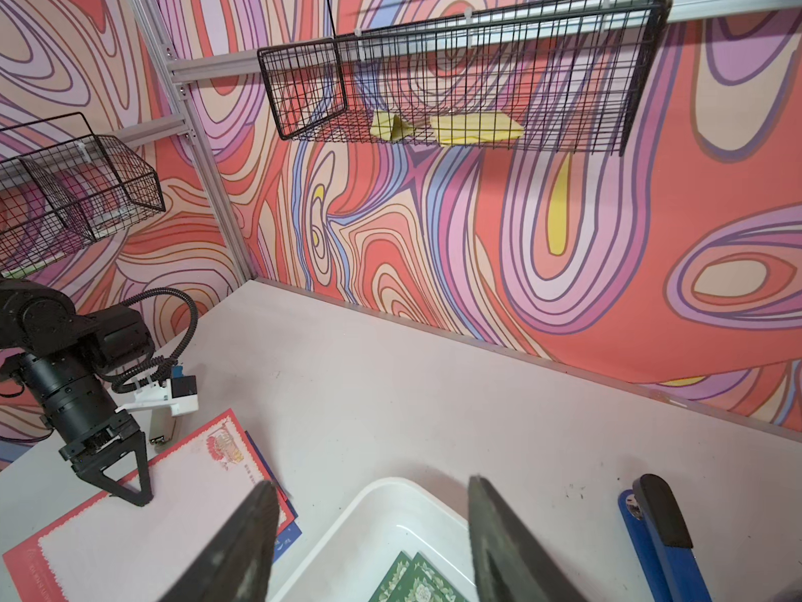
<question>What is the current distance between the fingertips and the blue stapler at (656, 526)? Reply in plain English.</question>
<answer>Close to 42.1cm.</answer>
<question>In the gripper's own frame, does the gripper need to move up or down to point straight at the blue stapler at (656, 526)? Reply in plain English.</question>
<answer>The gripper should go down.</answer>
